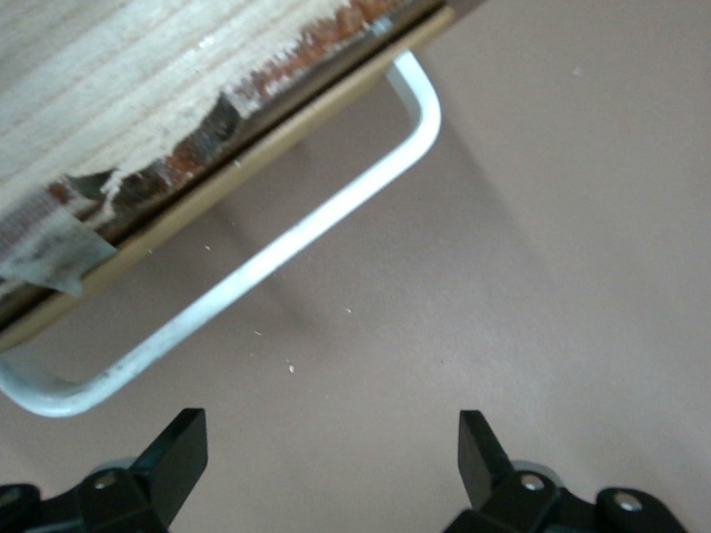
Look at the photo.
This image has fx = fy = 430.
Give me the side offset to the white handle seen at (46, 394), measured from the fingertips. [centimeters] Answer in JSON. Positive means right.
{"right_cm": -8.4}
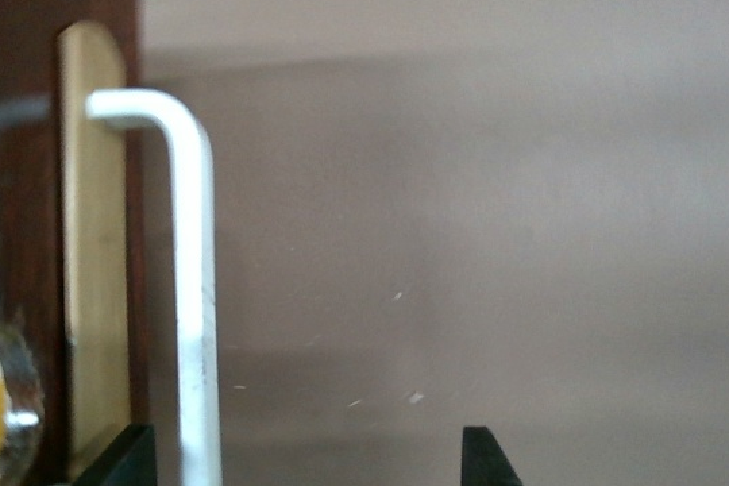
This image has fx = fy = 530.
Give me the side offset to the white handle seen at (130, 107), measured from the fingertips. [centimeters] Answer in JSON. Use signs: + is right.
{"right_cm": -4.9}
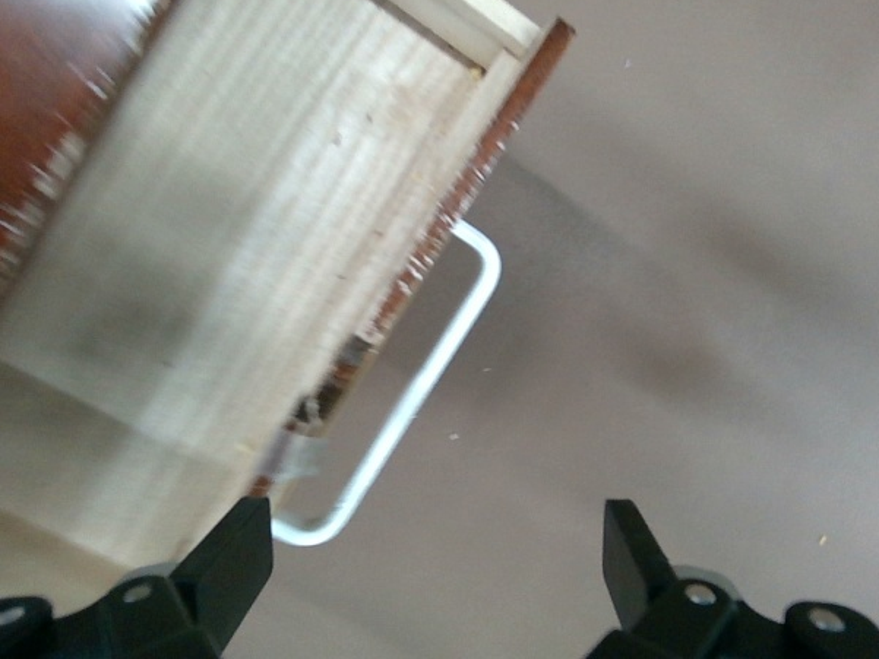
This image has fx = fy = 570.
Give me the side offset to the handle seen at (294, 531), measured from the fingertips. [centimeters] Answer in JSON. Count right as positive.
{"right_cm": -7.3}
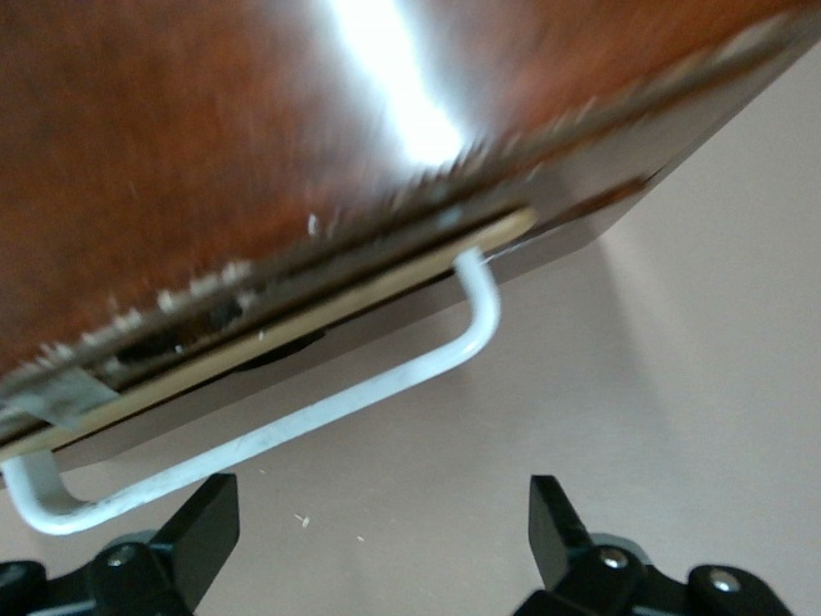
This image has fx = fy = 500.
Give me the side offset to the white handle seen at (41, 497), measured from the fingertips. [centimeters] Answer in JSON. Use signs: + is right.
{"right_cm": -10.7}
